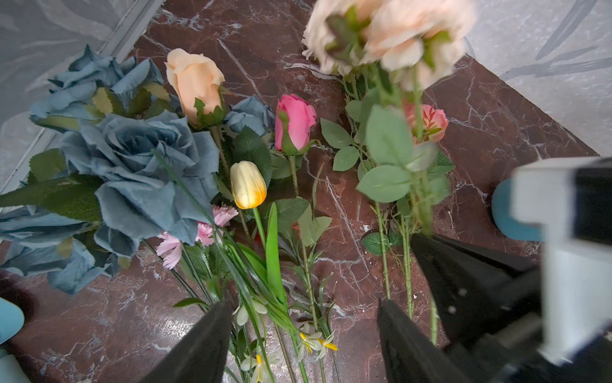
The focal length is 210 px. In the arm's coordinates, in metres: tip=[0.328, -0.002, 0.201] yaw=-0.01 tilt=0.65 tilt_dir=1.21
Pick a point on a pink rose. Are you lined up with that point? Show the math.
Pink rose: at (300, 112)
Spot straight below the gripper: (273, 261)
Gap right in the image ≈ 0.023 m
Gap up in the image ≈ 0.140 m
Image right, in the arm's axes = (cos(yaw), sin(yaw)) = (cos(-0.01), sin(-0.01)) = (1.000, -0.010)
Image up, in the arm's axes = (-sin(yaw), cos(yaw)) = (0.010, 1.000)
Move = gap right × image right + gap up × image up = 0.023 × (1.000, -0.010) + 0.140 × (0.010, 1.000) = (0.024, 0.140) m
Goal = tip + move = (0.328, -0.002) + (0.024, 0.140) = (0.352, 0.138) m
Length of the move = √(0.024² + 0.140²) = 0.142 m
Lined up (within 0.02 m)? 0.142 ≥ 0.02, so no
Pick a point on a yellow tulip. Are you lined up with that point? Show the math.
Yellow tulip: at (249, 190)
Spot straight below the gripper: (273, 261)
Gap right in the image ≈ -0.026 m
Gap up in the image ≈ 0.065 m
Image right, in the arm's axes = (cos(yaw), sin(yaw)) = (cos(-0.01), sin(-0.01)) = (1.000, -0.010)
Image up, in the arm's axes = (-sin(yaw), cos(yaw)) = (0.010, 1.000)
Move = gap right × image right + gap up × image up = -0.026 × (1.000, -0.010) + 0.065 × (0.010, 1.000) = (-0.025, 0.065) m
Goal = tip + move = (0.328, -0.002) + (-0.025, 0.065) = (0.303, 0.063) m
Length of the move = √((-0.025)² + 0.065²) = 0.070 m
Lined up (within 0.02 m)? 0.070 ≥ 0.02, so no
